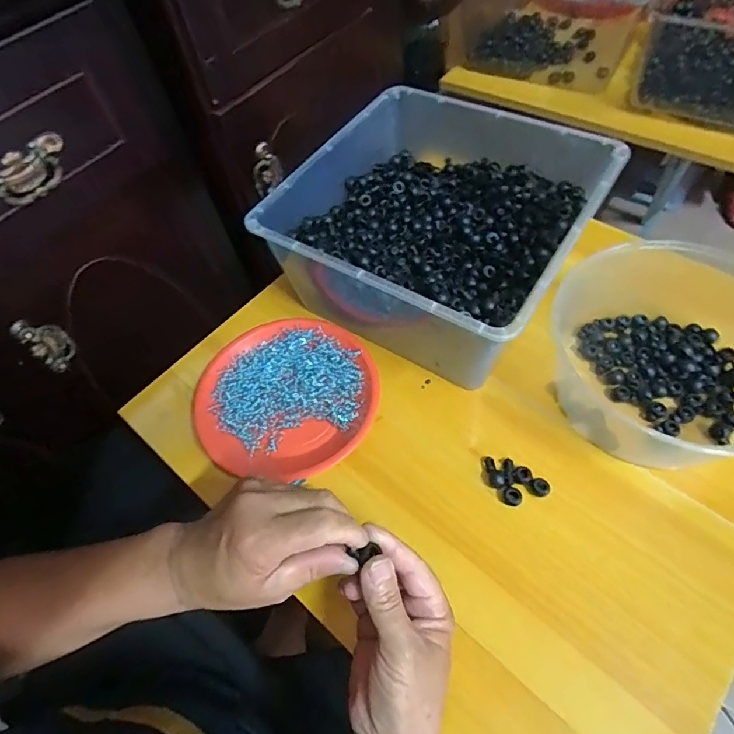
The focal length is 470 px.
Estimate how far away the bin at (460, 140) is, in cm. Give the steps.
Edge pixels: (513, 113), (370, 342)
Actual size ≈ 31.0 cm
Apparent size = √((513 − 370)² + (342 − 113)²) = 270 px
Depth = focal length × actual size / apparent size = 470 × 31.0 / 270 = 54.0 cm
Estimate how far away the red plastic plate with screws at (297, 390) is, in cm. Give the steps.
Edge pixels: (192, 403), (379, 402)
Actual size ≈ 20.4 cm
Apparent size = √((379 − 192)² + (403 − 402)²) = 187 px
Depth = focal length × actual size / apparent size = 470 × 20.4 / 187 = 51.3 cm
